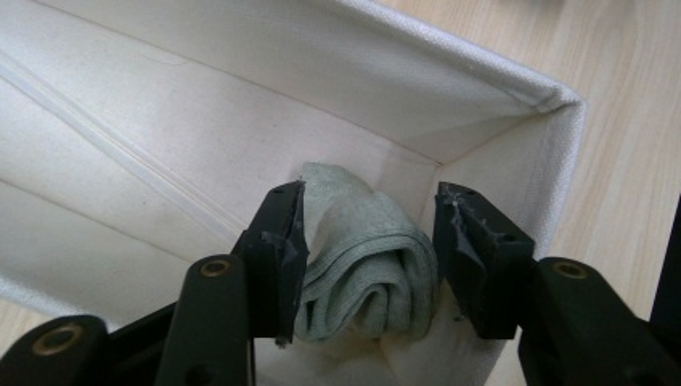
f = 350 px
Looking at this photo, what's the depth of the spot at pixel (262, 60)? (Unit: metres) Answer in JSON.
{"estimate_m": 0.152}
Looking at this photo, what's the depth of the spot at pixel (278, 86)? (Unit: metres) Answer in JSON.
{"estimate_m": 0.177}
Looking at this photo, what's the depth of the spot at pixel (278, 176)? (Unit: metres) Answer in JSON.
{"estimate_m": 0.184}
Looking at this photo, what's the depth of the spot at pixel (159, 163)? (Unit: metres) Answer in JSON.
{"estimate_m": 0.182}
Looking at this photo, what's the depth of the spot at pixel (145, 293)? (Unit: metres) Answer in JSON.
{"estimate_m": 0.177}
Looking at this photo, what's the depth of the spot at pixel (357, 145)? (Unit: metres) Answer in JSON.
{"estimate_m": 0.186}
